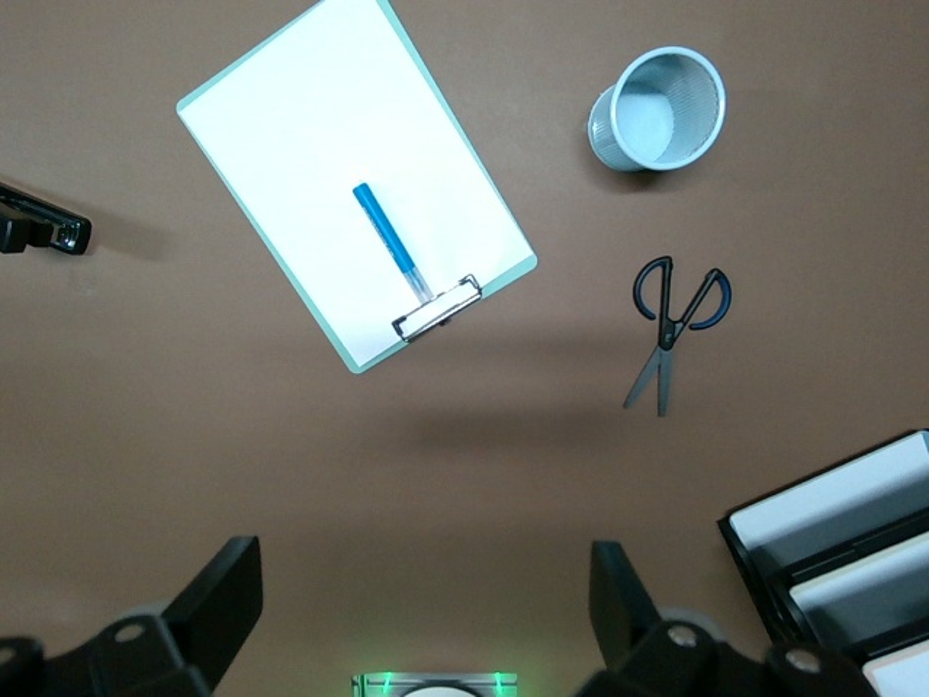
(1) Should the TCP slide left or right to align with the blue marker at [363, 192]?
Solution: To reach the blue marker at [363, 192], the hand has to go left.
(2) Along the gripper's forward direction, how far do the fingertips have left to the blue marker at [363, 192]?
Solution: Depth-wise, along the approach, the blue marker at [363, 192] lies in front of the fingers by 39.1 centimetres.
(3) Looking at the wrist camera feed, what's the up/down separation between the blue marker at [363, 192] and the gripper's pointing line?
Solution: The tool-frame vertical offset from the gripper line to the blue marker at [363, 192] comes out to 16.6 centimetres up.
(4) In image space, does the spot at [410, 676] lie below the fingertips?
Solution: Yes.
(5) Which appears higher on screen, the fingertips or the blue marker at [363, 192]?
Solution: The blue marker at [363, 192] is higher in the image.
